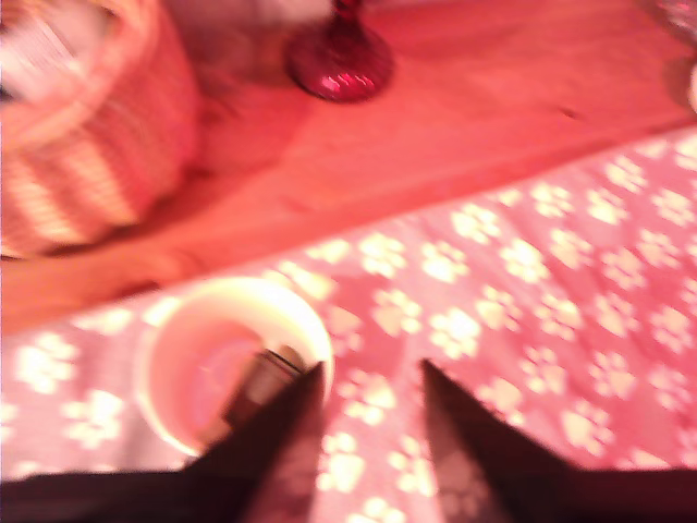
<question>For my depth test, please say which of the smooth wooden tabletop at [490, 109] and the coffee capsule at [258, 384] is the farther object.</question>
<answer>It's the smooth wooden tabletop.</answer>
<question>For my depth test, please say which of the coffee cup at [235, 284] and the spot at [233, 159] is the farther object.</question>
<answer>It's the spot at [233, 159].</answer>
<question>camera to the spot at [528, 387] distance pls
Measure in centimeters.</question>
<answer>31.5 centimeters, roughly.</answer>
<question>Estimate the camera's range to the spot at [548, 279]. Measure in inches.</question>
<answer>It's about 13.8 inches away.</answer>
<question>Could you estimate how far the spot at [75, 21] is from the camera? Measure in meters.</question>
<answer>Around 0.305 meters.</answer>
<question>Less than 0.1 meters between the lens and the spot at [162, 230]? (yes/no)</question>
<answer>no</answer>
